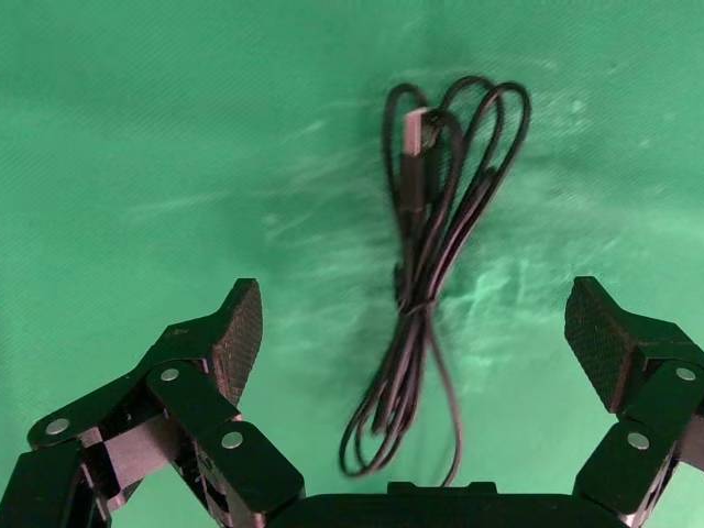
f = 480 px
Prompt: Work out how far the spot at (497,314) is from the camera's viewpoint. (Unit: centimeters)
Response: 18.4

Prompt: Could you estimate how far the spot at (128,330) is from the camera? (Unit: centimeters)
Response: 18.2

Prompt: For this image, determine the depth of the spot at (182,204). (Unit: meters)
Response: 0.167

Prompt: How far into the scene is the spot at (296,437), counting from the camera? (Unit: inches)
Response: 7.9

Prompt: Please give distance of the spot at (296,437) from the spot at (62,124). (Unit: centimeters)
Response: 14.1

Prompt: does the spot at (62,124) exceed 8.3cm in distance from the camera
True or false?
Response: True.

